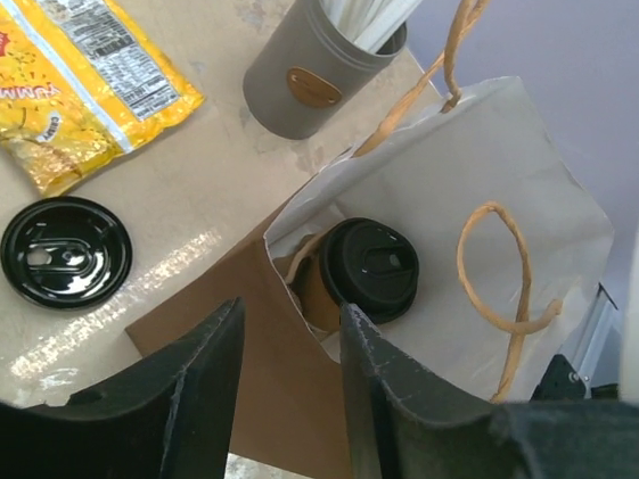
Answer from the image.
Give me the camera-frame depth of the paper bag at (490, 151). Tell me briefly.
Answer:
About 29.7 centimeters from the camera.
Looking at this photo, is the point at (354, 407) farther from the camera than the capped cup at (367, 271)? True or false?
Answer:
false
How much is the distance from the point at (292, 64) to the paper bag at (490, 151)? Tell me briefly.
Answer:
About 21.0 centimeters apart.
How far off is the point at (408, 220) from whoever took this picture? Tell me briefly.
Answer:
About 37.2 centimeters from the camera.
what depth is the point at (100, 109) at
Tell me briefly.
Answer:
Somewhere near 37.5 centimeters.
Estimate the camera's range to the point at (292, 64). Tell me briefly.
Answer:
About 41.3 centimeters from the camera.
